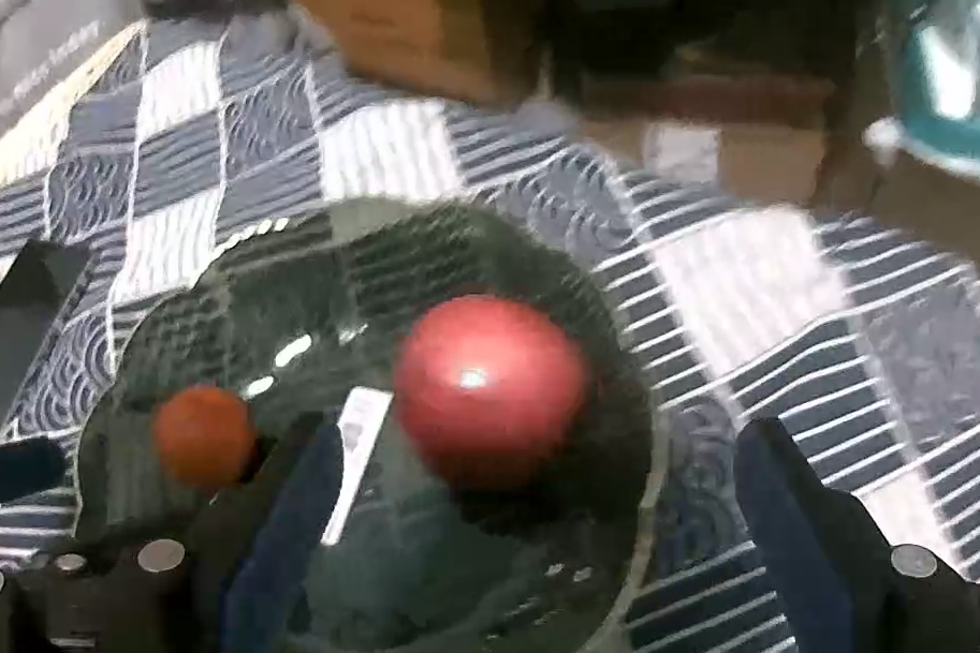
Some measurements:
Prompt: To bring the orange located at [202, 435] to the red apple, is the motion to the right or to the left in the image?
Response: Right.

Prompt: Does the red apple measure over 0.1 m across?
Response: No.

